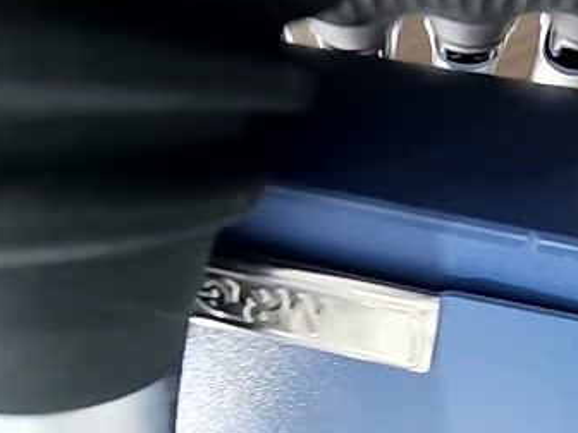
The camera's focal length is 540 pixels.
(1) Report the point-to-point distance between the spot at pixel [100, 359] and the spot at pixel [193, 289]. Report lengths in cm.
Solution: 1.8 cm
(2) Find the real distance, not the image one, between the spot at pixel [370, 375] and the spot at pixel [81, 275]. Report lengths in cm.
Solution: 6.1 cm
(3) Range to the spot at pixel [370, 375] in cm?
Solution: 10.8 cm
